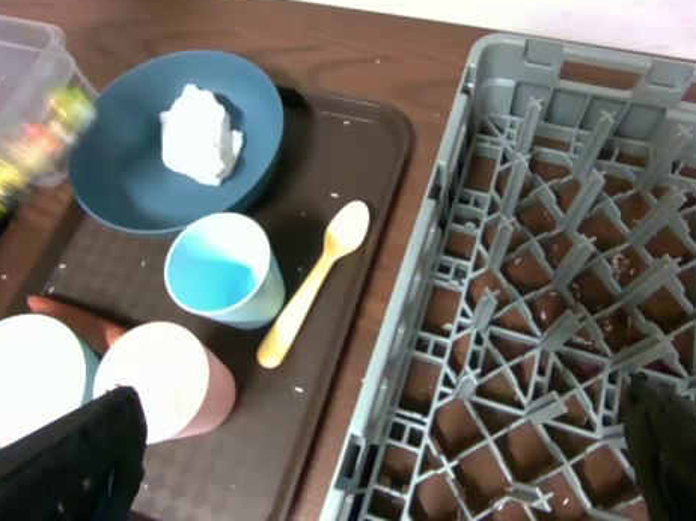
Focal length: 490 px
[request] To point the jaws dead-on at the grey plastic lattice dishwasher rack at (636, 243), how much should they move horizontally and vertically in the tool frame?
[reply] Right: 210 mm and down: 90 mm
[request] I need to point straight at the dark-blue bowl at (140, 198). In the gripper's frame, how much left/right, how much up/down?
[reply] Left: 228 mm and down: 80 mm
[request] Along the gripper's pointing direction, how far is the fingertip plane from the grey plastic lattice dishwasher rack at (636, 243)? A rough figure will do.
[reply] 290 mm
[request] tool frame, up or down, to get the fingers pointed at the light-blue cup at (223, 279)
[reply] Down
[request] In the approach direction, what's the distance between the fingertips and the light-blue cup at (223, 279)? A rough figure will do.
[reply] 271 mm
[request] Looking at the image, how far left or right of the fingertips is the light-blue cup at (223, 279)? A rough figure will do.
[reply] Left: 122 mm
